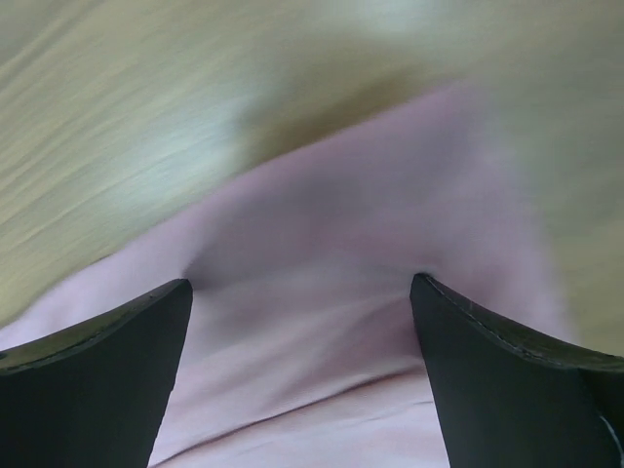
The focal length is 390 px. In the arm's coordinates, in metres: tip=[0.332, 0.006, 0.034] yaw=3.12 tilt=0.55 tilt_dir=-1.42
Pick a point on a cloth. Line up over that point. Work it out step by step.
Cloth: at (302, 374)
Where the gripper would land: (303, 278)
Gap right in the picture ≈ -0.002 m
Gap up in the picture ≈ -0.050 m
Picture right, in the arm's axes = (cos(yaw), sin(yaw)) = (cos(3.12), sin(3.12)) = (-1.000, 0.022)
Picture up, in the arm's axes = (-sin(yaw), cos(yaw)) = (-0.022, -1.000)
Move = gap right * picture right + gap up * picture up = -0.002 * (-1.000, 0.022) + (-0.050) * (-0.022, -1.000) = (0.003, 0.050) m
New position = tip + move = (0.332, 0.006) + (0.003, 0.050) = (0.335, 0.056) m
Distance to move = sqrt(0.003^2 + 0.050^2) = 0.050 m
Lined up to begin with (within 0.02 m)? 0.050 >= 0.02, so no
